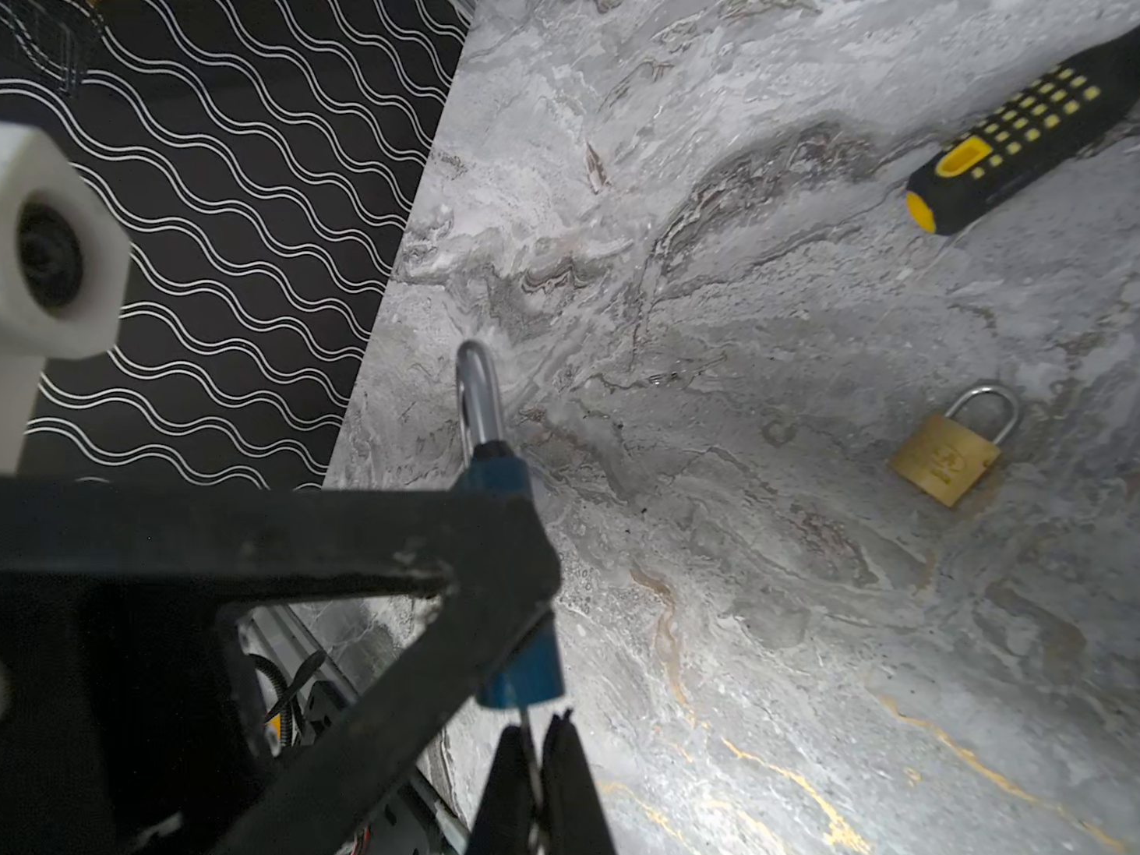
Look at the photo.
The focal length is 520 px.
Drag the brass lock horizontally toward the nearest side edge of the frame. Which of its sides is at the back, left or right? left
If the image were rotated by four quarter turns, would the brass lock sit on the left or right? right
